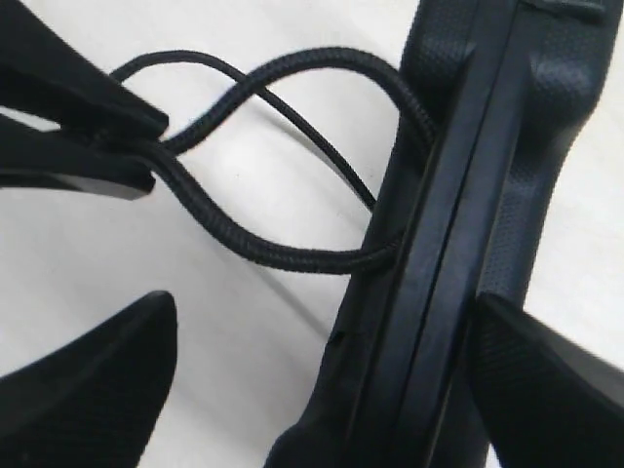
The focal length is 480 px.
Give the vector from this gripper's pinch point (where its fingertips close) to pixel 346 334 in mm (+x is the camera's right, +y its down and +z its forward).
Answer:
(10, 6, 38)

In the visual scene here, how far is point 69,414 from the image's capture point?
0.235 ft

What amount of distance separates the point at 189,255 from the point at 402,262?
246 millimetres

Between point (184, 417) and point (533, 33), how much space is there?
0.302 metres

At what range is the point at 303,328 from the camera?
330 millimetres

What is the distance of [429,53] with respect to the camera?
13.6cm

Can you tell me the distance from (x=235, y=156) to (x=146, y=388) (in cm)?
26.2

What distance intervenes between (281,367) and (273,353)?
0.034 ft

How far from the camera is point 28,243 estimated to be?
1.125 ft

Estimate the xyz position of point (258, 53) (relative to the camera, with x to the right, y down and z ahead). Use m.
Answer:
(-0.039, -0.122, 0.365)

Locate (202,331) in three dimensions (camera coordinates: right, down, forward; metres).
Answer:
(-0.074, 0.080, 0.331)

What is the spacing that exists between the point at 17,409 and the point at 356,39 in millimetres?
347

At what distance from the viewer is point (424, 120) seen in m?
0.148

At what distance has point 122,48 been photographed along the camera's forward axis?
0.367 meters

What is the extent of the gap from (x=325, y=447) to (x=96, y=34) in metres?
0.358

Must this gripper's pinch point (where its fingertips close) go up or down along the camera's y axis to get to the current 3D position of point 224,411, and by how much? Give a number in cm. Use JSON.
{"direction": "down", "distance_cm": 9.8}

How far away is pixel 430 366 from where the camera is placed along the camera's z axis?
0.112 metres

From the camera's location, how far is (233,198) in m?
0.346

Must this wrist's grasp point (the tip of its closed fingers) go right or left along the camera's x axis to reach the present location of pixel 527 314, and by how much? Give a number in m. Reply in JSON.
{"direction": "right", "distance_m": 0.046}

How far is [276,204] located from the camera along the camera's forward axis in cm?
34.5

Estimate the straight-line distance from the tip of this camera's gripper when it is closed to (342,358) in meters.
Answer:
0.037

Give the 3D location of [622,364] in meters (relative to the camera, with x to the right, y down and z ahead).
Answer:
(0.208, 0.100, 0.323)

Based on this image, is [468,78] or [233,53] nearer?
[468,78]

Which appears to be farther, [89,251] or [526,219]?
[89,251]

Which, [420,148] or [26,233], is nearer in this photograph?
[420,148]
